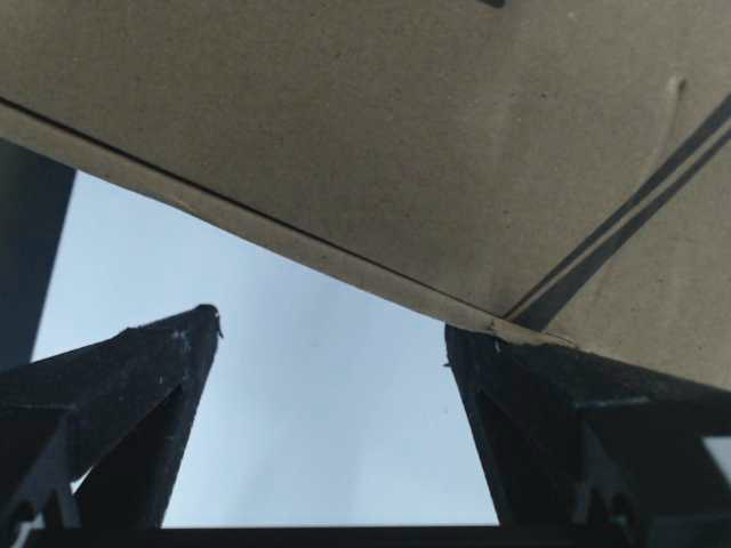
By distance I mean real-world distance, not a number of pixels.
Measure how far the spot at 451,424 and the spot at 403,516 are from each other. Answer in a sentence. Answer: Between the spot at 451,424 and the spot at 403,516, the distance is 35 mm.
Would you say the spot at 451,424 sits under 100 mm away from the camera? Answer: nope
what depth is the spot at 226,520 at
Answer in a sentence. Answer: The spot at 226,520 sits 248 mm from the camera.
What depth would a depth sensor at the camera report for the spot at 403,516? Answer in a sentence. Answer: Seen from the camera, the spot at 403,516 lies at a depth of 239 mm.
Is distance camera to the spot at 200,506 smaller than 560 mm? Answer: yep
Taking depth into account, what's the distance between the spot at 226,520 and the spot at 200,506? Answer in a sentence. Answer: A string stretched from the spot at 226,520 to the spot at 200,506 would measure 10 mm.
